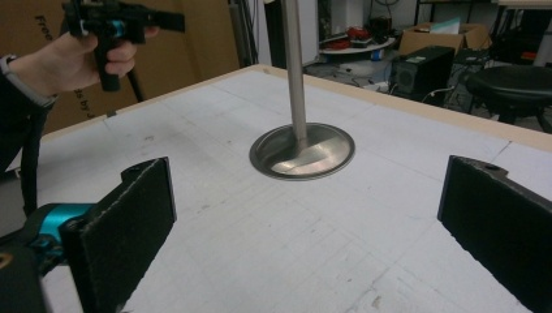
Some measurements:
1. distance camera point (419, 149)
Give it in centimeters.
It's about 36.6 centimeters away.
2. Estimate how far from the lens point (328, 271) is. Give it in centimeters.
Around 23.6 centimeters.
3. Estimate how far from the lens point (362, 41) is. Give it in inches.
Somewhere near 112.2 inches.
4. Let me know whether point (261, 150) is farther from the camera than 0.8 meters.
no
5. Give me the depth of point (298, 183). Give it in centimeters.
Around 33.9 centimeters.
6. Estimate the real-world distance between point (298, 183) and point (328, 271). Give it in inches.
I get 4.8 inches.
